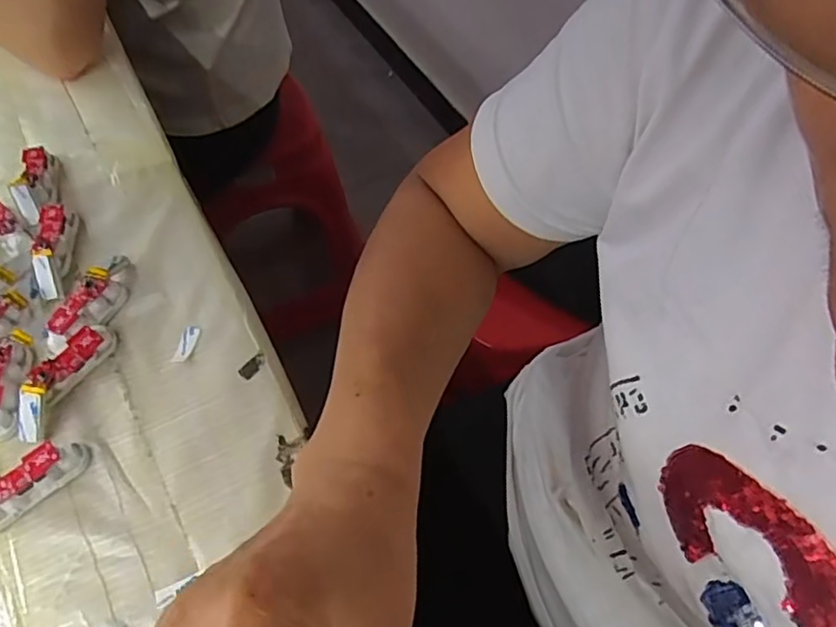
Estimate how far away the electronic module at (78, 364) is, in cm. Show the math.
Endpoints: (41, 388), (111, 329)
Real size ≈ 5.5 cm
Size in pixels = sqrt((111 - 41)^2 + (388 - 329)^2) = 92 px
Focal length ≈ 620 px
Depth = focal length * real size / size in pixels = 620 * 5.5 / 92 = 37.1 cm
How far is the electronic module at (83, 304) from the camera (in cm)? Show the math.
Endpoints: (128, 259), (51, 353)
Real size ≈ 8.0 cm
Size in pixels = sqrt((128 - 51)^2 + (353 - 259)^2) = 122 px
Depth = focal length * real size / size in pixels = 620 * 8.0 / 122 = 40.7 cm
